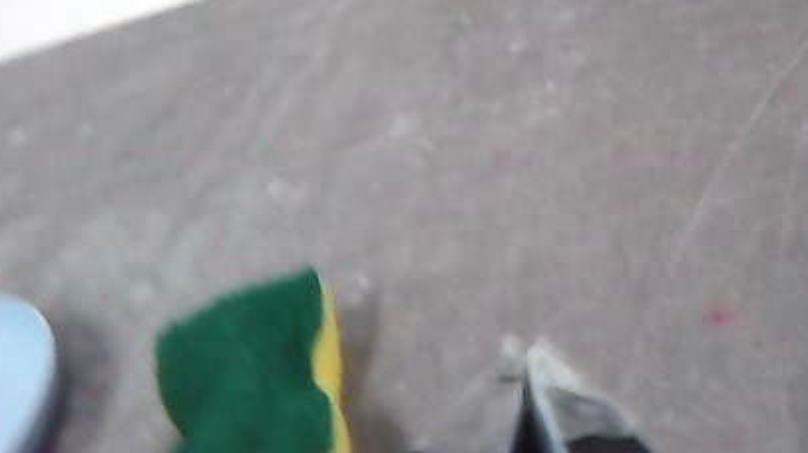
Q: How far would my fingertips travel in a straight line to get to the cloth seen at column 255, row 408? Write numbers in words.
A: Seven inches.
